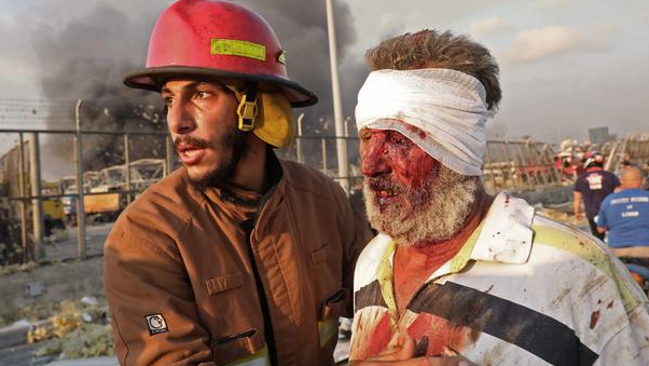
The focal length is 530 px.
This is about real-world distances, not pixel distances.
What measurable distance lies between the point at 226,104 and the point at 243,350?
1.02m

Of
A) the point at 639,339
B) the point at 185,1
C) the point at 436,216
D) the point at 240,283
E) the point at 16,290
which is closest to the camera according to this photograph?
the point at 639,339

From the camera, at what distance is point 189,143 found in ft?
7.22

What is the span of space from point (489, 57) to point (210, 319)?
4.36 ft

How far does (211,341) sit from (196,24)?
136 cm

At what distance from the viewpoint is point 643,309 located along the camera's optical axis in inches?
54.2

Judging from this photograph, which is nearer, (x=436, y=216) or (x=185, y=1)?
(x=436, y=216)

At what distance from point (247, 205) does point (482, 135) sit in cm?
109

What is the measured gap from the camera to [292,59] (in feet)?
171

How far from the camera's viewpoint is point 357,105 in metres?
1.75

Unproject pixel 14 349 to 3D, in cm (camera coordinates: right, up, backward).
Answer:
(-364, -195, -619)

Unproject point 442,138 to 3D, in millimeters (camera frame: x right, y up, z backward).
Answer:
(344, 129, -1557)

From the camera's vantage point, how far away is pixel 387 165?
1.64 metres

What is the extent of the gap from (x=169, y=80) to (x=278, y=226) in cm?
79

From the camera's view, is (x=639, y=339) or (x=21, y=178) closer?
(x=639, y=339)

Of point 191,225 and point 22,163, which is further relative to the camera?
point 22,163

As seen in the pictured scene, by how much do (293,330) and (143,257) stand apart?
67cm

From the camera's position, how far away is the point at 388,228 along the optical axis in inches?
65.3

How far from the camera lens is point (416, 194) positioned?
5.32ft

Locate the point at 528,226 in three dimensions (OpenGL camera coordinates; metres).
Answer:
(0.58, -0.12, -1.52)

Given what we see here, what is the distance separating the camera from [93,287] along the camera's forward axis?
8393 mm

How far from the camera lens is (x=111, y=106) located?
146 feet

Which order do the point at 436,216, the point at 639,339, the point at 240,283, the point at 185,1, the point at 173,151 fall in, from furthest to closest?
1. the point at 173,151
2. the point at 185,1
3. the point at 240,283
4. the point at 436,216
5. the point at 639,339
